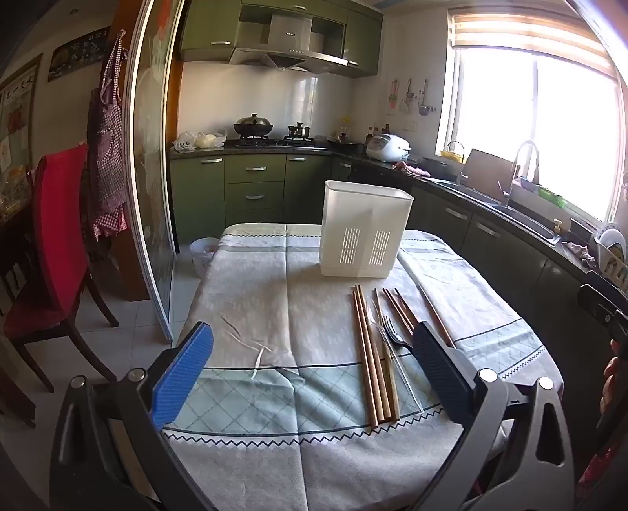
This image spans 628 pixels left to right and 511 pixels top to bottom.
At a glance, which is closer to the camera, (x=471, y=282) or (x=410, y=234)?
(x=471, y=282)

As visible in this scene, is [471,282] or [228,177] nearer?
[471,282]

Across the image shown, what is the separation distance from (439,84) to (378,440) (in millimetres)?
2120

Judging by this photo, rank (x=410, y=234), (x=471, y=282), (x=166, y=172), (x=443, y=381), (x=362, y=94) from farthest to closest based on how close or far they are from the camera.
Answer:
(x=362, y=94) → (x=166, y=172) → (x=410, y=234) → (x=471, y=282) → (x=443, y=381)

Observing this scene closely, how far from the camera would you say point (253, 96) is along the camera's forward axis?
5.982ft

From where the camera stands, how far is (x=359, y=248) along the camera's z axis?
1.328 ft

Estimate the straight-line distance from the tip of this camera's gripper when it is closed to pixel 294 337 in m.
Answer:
0.186

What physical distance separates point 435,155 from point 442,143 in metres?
0.128

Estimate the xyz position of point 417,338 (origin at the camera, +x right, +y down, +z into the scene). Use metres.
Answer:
(0.048, 0.036, 0.098)

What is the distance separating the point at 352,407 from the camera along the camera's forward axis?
0.220m

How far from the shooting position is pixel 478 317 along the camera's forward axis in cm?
35.8

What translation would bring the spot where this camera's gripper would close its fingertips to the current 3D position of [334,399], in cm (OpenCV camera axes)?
(2.4, 11.7, 9.6)

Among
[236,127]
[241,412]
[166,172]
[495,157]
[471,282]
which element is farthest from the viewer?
[236,127]

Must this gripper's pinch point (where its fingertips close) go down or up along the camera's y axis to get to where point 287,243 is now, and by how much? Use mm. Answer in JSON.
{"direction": "up", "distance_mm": 67}

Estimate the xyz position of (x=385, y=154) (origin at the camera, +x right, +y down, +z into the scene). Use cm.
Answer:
(52.4, -73.5, 156.4)

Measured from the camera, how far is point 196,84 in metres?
1.544

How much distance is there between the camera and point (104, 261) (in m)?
1.476

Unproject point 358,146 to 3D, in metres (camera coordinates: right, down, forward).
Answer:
(0.413, -0.992, 1.973)

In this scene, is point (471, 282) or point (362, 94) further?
point (362, 94)

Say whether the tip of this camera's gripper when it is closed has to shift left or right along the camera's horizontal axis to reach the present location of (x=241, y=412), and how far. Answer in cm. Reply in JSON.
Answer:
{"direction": "left", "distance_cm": 7.2}

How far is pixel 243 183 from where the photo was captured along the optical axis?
67.02 inches

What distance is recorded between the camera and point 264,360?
0.265 m

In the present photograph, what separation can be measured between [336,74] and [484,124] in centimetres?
157.2

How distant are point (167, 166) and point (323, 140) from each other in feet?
4.766

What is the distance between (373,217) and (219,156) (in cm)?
151.4

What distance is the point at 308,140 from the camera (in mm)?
1975
